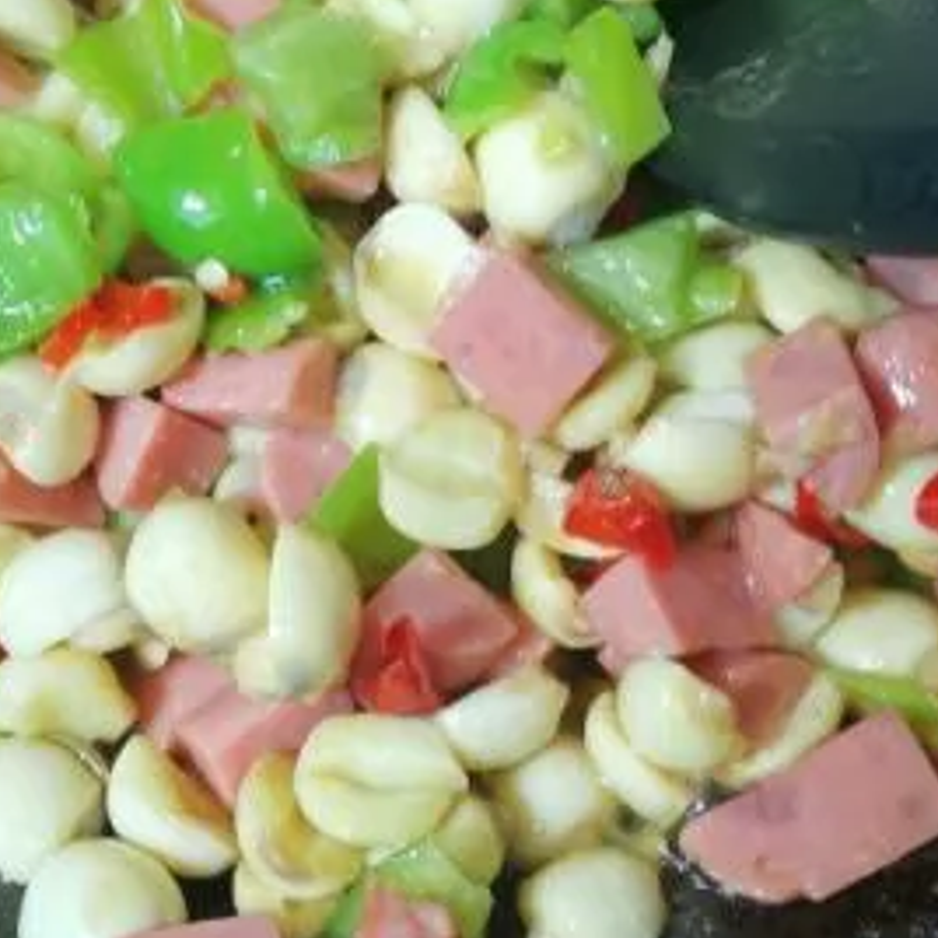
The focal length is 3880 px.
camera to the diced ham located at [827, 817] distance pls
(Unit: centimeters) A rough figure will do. 37cm
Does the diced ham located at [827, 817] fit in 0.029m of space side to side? yes
